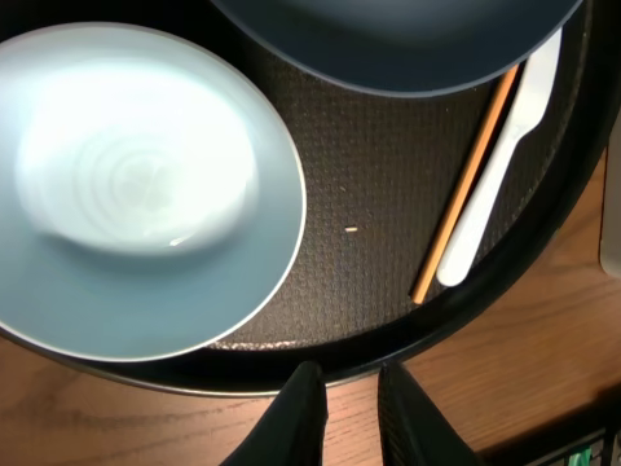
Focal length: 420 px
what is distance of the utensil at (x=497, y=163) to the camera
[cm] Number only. 22.6
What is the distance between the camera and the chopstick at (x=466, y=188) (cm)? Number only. 22.9
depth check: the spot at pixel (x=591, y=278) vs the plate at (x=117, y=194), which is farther spot at pixel (x=591, y=278)
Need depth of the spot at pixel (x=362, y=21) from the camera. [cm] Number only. 19.1
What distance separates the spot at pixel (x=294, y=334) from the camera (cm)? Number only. 23.7
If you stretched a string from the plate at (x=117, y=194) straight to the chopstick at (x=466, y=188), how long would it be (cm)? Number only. 17.5
